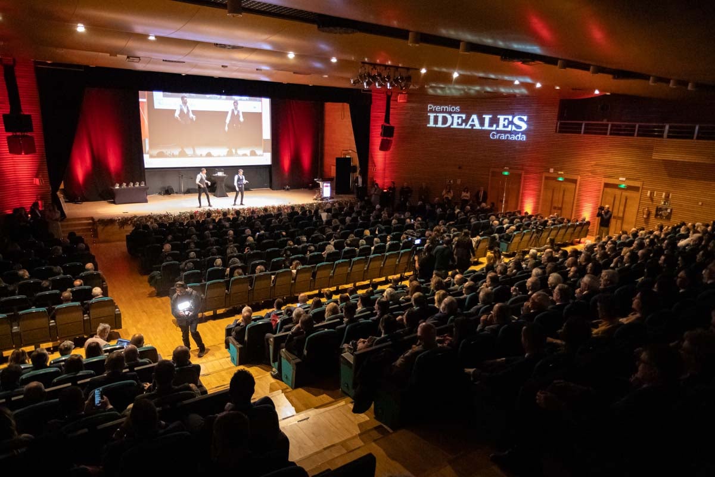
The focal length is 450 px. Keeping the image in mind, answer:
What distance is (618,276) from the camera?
6828 mm

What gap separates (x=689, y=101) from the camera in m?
13.6

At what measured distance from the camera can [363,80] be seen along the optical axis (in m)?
12.3

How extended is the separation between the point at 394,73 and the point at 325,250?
561 cm

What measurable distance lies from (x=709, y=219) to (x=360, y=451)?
14174 millimetres

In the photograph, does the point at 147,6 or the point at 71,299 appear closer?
the point at 147,6

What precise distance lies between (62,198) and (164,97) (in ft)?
19.0

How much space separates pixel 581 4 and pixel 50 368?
21.2 feet

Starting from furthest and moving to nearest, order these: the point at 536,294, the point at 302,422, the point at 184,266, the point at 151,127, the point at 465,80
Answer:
the point at 151,127, the point at 465,80, the point at 184,266, the point at 536,294, the point at 302,422

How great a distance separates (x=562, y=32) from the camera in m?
5.11

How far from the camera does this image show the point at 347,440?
4223 mm

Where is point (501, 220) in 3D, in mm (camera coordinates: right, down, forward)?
(4652, -566, 14586)

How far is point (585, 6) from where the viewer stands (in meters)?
3.96

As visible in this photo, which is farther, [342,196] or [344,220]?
[342,196]

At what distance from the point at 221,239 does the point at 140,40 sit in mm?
4811

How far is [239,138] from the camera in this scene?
69.3ft

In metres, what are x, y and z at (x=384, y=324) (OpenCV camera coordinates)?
(0.29, 0.95, 5.02)

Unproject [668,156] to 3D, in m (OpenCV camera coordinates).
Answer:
(9.52, -2.51, 13.86)

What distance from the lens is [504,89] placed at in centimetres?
1510

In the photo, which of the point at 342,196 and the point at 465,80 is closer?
the point at 465,80

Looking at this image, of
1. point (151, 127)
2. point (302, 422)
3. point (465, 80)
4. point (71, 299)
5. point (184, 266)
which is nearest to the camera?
point (302, 422)

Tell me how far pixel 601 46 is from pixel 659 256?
4854 mm

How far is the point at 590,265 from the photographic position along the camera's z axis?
744cm
